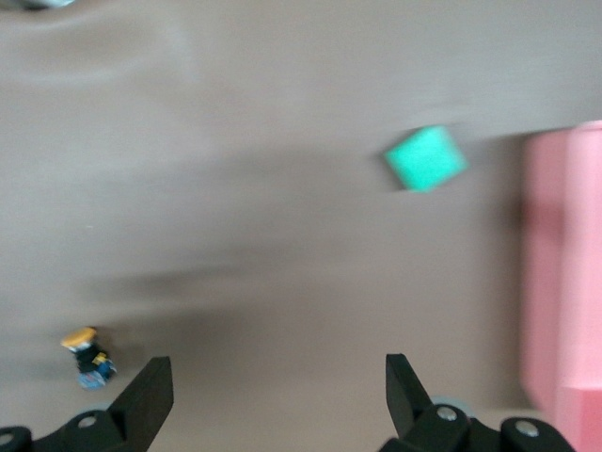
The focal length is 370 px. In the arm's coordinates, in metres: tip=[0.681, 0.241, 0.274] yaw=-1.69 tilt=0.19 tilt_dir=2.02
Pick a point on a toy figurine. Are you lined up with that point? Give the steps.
Toy figurine: at (87, 356)
Where the gripper would land: (328, 228)
Offset right in the image ~ -0.303 m
Offset up in the image ~ -0.162 m
Image right, in the arm's axes = (cos(yaw), sin(yaw)) = (cos(-1.69), sin(-1.69)) = (-0.119, -0.993)
Image up, in the arm's axes = (-sin(yaw), cos(yaw)) = (0.993, -0.119)
Move = offset right * image right + offset up * image up = -0.303 * (-0.119, -0.993) + (-0.162) * (0.993, -0.119) = (-0.125, 0.320) m
Goal = tip + move = (0.681, 0.241) + (-0.125, 0.320) = (0.556, 0.561) m
Distance to move = sqrt((-0.125)**2 + 0.320**2) = 0.344 m
Lined up (within 0.02 m)? 0.344 >= 0.02, so no
